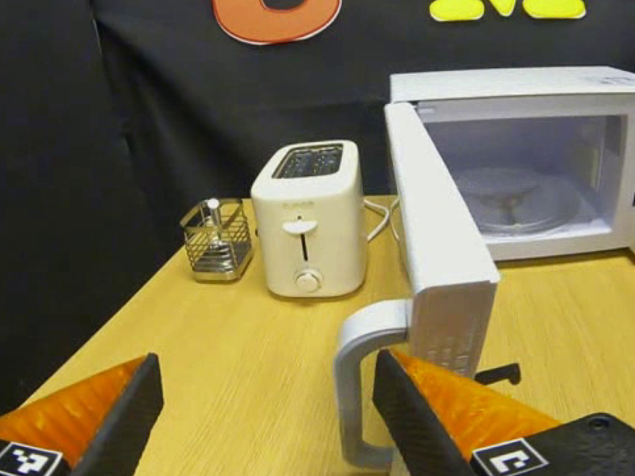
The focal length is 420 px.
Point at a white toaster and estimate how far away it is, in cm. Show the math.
Pixel: (306, 192)
Edges: (257, 225), (361, 215)
Size in the image = √((361 − 257)² + (225 − 215)²) = 104 px
Physical size ≈ 11.8 cm
Depth = focal length × physical size / size in the image = 420 × 11.8 / 104 = 47.7 cm
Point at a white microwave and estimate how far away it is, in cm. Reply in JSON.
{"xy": [563, 142], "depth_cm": 55.2}
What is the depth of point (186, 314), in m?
0.49
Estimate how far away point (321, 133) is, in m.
0.85
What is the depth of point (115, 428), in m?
0.09
